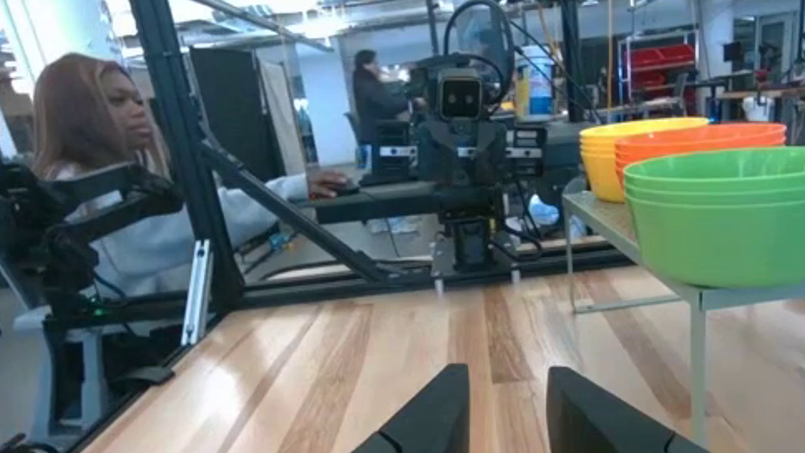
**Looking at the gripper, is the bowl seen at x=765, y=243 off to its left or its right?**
Pretty sure it's right.

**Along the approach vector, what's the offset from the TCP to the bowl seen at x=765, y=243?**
The bowl seen at x=765, y=243 is 15.6 centimeters ahead.

